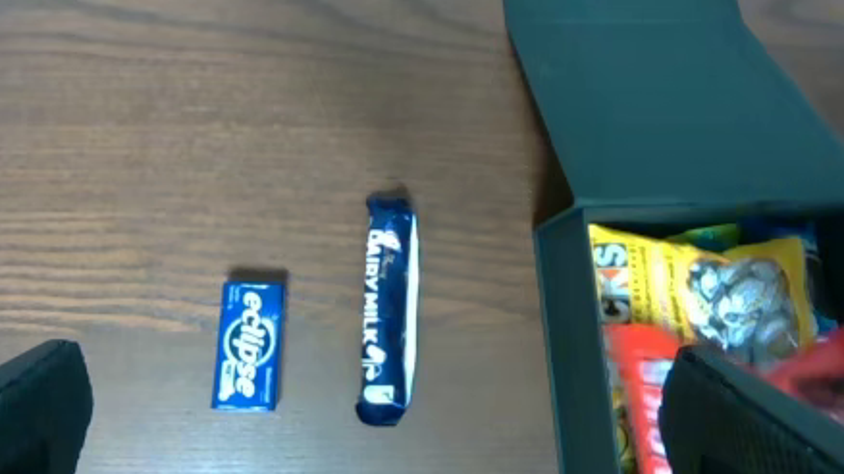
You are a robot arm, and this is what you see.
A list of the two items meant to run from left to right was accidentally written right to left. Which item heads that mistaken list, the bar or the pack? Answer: The bar
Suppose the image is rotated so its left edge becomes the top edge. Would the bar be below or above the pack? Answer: Below
